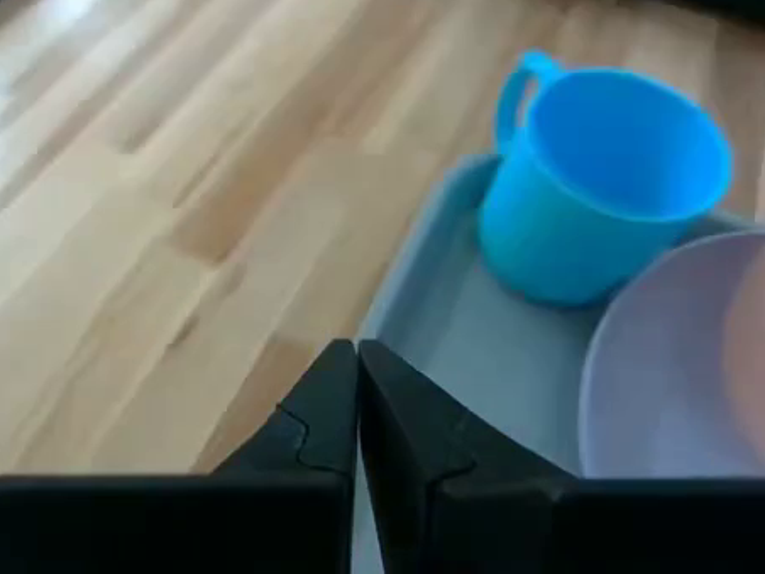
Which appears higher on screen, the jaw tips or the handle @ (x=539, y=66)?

The handle @ (x=539, y=66) is higher in the 2D image.

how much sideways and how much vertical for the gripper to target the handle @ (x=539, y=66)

Translate 4.0 in right and 2.4 in up.

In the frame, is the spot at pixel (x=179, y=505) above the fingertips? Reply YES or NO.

NO.

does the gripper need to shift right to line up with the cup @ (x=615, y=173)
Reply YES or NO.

YES

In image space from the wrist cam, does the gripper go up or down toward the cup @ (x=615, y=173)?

Should be up.

